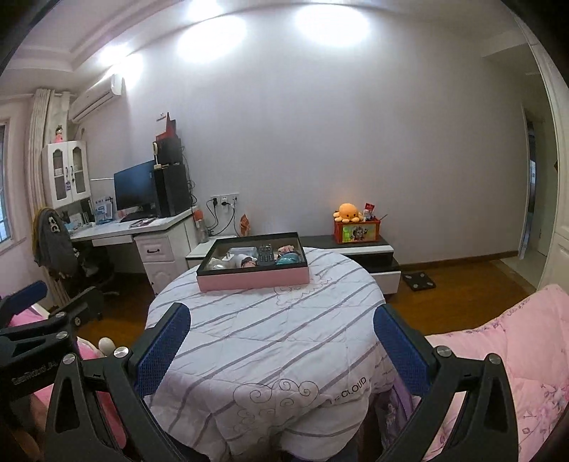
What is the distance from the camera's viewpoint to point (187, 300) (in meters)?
0.488

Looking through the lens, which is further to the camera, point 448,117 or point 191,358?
point 448,117

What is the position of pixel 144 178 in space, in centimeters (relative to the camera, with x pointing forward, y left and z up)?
(151.7, 112.9, 54.4)

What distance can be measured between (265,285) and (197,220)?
4.281 feet

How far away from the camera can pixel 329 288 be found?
19.56 inches

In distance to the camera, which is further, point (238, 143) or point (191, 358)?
point (238, 143)

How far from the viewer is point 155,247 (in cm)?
129.6

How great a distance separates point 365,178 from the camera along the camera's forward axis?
5.165 feet

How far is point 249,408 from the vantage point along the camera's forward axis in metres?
0.259

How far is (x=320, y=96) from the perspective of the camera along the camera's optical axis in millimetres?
1375

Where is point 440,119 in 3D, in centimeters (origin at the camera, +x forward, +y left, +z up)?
(131.5, -140.8, 109.4)

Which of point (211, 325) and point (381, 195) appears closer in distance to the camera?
point (211, 325)

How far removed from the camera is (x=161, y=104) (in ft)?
4.693

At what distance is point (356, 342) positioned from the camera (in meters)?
0.328

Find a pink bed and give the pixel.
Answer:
(505,355)

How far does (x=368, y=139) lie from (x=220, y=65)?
1.356 meters

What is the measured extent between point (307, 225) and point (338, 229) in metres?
0.278

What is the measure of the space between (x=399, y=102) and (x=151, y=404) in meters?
2.189
